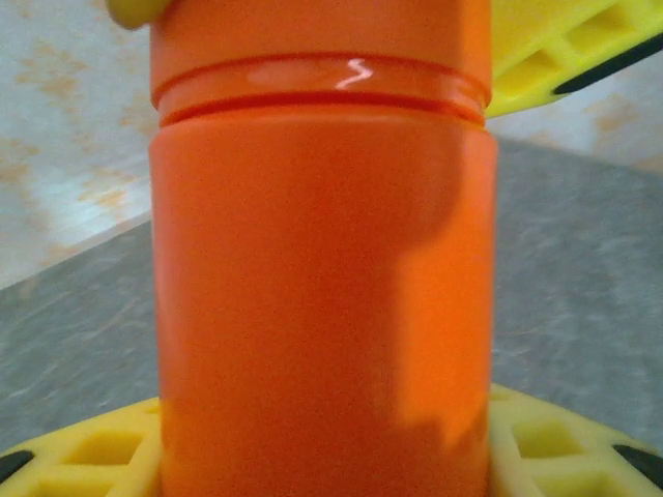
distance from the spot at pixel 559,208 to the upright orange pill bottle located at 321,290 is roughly 43.6 cm
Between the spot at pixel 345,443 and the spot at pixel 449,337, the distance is 1.9 cm.
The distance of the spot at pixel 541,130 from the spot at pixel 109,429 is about 65.3 cm.
